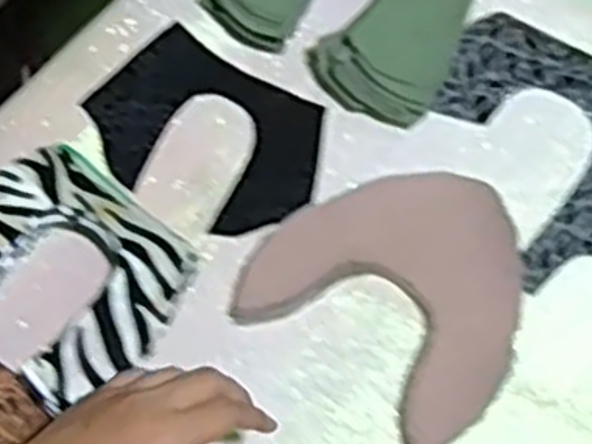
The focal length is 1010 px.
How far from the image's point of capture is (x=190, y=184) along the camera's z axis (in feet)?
2.14

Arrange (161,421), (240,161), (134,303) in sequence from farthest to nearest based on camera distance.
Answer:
1. (240,161)
2. (134,303)
3. (161,421)

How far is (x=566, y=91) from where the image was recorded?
70.4 cm

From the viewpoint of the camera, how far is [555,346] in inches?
24.53

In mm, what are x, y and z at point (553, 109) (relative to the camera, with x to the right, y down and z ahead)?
(169, -73, 698)

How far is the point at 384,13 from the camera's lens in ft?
2.25

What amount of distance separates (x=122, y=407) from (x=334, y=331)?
0.586 ft

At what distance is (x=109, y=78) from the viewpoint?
0.67 m

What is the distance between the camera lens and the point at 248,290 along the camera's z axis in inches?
24.49

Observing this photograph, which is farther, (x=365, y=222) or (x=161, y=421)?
(x=365, y=222)

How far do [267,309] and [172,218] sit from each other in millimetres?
85

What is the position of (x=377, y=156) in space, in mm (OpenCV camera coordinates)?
(52, -42, 667)

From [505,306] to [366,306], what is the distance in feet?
0.28

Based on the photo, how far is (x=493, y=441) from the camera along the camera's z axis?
0.60m

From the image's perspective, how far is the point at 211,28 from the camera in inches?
27.48

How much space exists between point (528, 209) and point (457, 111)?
0.08m

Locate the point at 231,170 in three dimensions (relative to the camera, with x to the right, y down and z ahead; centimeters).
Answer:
(-4.3, -3.3, 66.1)

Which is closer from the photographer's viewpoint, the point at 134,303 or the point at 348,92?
the point at 134,303

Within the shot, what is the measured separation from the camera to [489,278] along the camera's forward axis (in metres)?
0.64

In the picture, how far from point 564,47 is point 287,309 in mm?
269

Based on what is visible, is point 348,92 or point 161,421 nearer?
point 161,421

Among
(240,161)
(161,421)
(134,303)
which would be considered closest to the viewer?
(161,421)

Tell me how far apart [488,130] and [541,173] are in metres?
0.04
